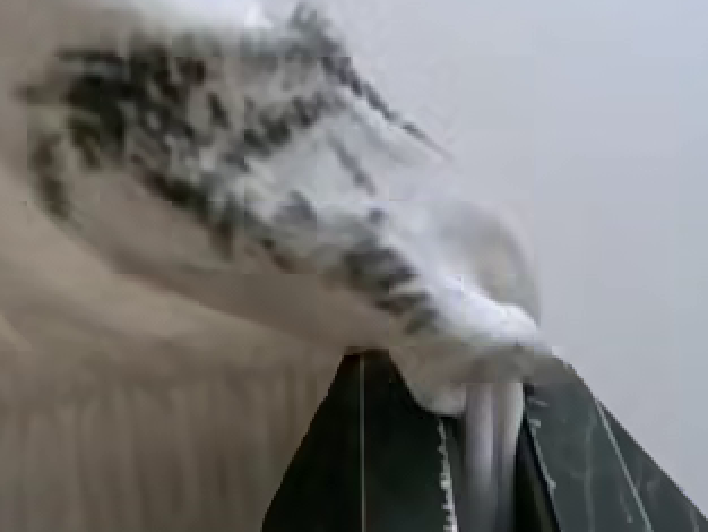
Q: What's the depth to the spot at pixel (342,82)?
1: 107 mm 2: 175 mm 3: 66 mm
A: 3: 66 mm
Q: As seen in the photo, which lies farther from the camera: the spot at pixel (35,510) or the spot at pixel (566,372)?
1: the spot at pixel (35,510) 2: the spot at pixel (566,372)
A: 1: the spot at pixel (35,510)
Q: I'm wondering how far the spot at pixel (297,503) is from the spot at pixel (35,510).
1: 50 mm 2: 26 mm
A: 1: 50 mm
Q: Next, the distance between the spot at pixel (342,82) and the spot at pixel (566,372).
1: 58 mm 2: 29 mm
A: 2: 29 mm
Q: Tell me the distance between the camera and the spot at pixel (227,118).
1: 110 mm 2: 65 mm
A: 2: 65 mm
Q: Which is farther from the spot the photo was taken from, the spot at pixel (297,503) or the spot at pixel (102,435)?
1: the spot at pixel (297,503) 2: the spot at pixel (102,435)
A: 2: the spot at pixel (102,435)
Q: Does the spot at pixel (505,345) fall at a range of less than 100 mm from the camera?
1: Yes 2: No
A: 1: Yes
Q: distance the spot at pixel (102,435) and the spot at pixel (505,345)
1: 119 mm 2: 258 mm 3: 55 mm 4: 559 mm
A: 3: 55 mm
